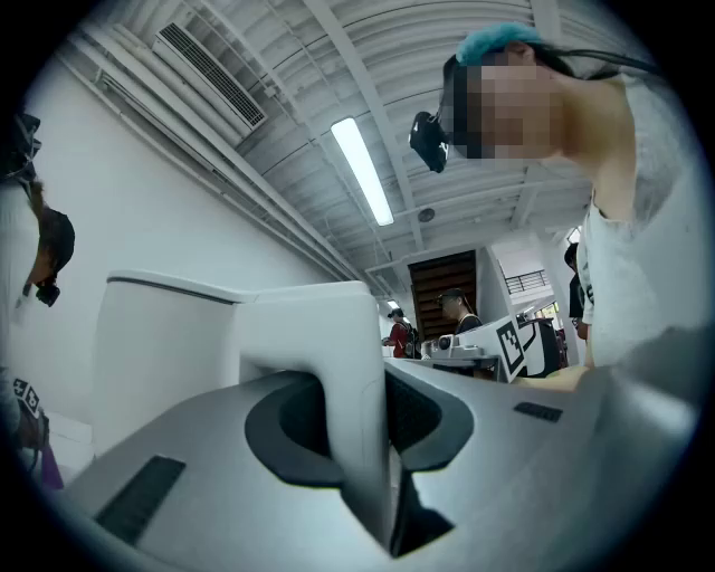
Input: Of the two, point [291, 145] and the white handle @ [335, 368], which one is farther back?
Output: Point [291, 145]
